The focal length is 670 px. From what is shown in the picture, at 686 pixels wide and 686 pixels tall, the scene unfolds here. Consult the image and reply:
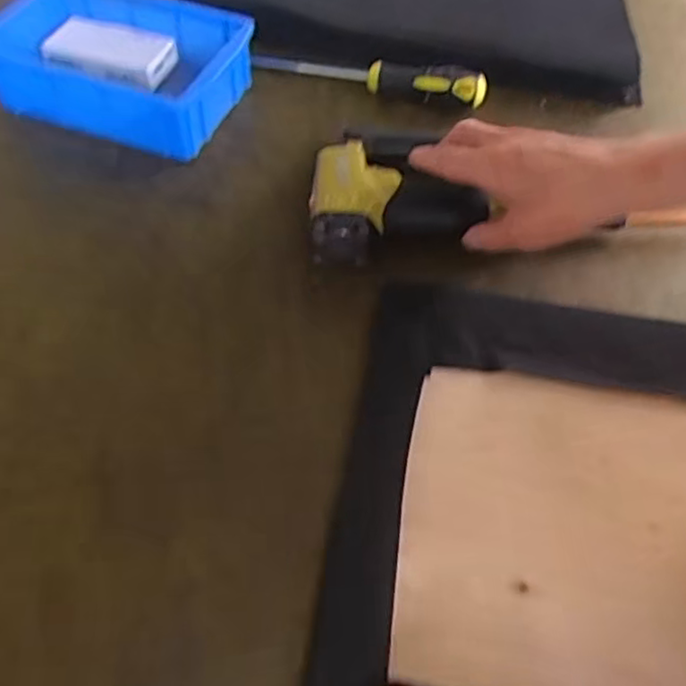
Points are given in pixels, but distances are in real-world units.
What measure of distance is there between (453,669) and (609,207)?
0.942 feet

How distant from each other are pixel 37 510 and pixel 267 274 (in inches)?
8.40

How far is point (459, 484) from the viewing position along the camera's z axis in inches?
15.99

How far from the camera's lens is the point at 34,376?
44.3 centimetres

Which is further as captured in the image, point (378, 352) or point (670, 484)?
point (378, 352)

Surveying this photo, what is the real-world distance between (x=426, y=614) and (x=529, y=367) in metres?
0.176

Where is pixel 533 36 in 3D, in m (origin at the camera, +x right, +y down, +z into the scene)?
(0.188, -0.304, 0.637)

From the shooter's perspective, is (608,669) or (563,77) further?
(563,77)

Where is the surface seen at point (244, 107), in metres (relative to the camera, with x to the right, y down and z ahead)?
(-0.088, -0.211, 0.595)

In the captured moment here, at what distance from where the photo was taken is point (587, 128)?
2.108 feet

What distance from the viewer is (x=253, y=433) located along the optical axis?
0.433 meters

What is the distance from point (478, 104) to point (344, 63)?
13.2 cm

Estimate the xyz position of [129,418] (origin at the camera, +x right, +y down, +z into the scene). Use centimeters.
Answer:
(-13.4, 4.7, 43.5)

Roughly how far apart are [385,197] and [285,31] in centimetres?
22.4

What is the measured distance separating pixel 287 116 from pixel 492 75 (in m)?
0.205

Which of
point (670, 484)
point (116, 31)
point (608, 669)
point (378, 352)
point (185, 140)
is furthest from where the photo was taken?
point (116, 31)

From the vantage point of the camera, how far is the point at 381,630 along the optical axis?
1.226 ft

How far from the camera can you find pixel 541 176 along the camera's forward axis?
41.6 centimetres

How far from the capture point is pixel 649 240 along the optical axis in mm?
537

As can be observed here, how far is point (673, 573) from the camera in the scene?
38.2cm

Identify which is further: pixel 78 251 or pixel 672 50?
pixel 672 50

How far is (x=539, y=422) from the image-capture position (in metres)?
0.426

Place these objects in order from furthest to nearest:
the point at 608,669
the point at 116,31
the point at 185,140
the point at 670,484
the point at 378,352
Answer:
the point at 116,31
the point at 185,140
the point at 378,352
the point at 670,484
the point at 608,669
